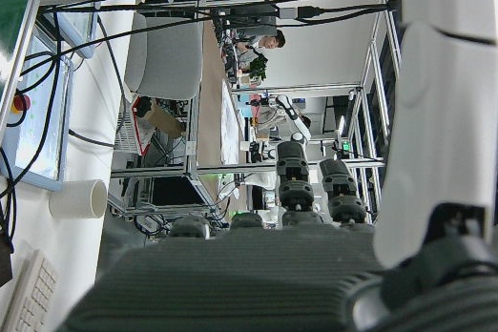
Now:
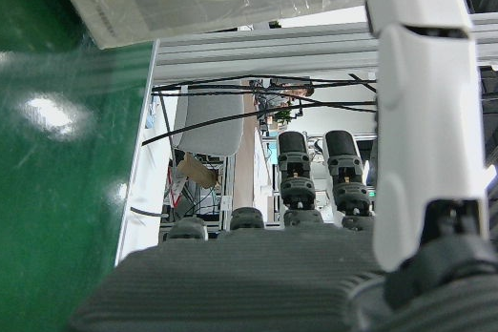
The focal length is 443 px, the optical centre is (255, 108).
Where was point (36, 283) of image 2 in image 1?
out of view
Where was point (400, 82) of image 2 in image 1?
moved
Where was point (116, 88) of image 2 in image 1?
out of view
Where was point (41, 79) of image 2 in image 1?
out of view
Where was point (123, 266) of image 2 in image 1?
on the gripper
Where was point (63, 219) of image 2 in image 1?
out of view
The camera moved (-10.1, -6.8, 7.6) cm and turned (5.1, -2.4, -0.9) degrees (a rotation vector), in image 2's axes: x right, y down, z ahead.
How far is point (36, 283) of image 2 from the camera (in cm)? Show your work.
Match in image 1: out of view, so can't triangulate
Depth by eye: about 20.7 cm
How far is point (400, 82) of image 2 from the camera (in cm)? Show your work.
Match in image 1: it moved, so can't triangulate
Depth by eye: about 8.8 cm
